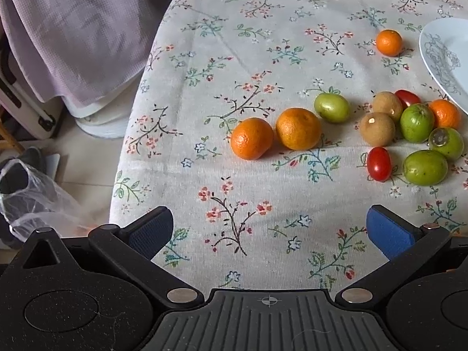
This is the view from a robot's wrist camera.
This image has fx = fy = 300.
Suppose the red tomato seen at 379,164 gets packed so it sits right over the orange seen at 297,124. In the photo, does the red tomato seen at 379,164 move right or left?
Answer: Left
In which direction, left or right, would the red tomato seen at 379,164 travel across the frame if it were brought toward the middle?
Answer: Left
